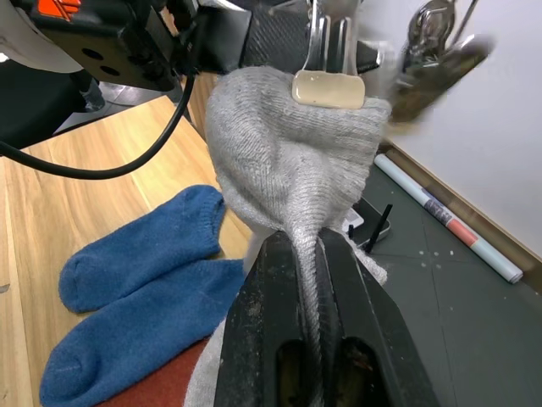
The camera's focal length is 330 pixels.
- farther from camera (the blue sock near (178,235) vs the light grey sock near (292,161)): the blue sock
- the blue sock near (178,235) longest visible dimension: 6.6 in
